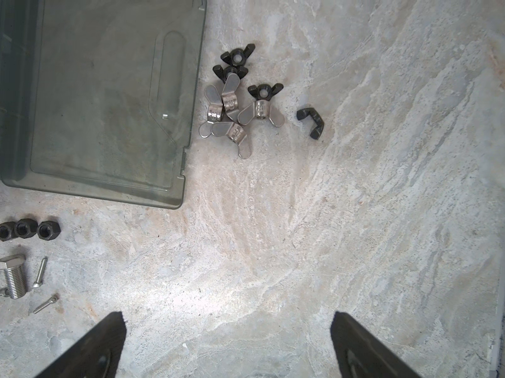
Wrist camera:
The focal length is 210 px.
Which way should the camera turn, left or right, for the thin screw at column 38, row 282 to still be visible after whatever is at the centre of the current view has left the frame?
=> Left.
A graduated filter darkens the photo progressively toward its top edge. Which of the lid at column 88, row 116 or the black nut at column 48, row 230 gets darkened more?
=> The lid.
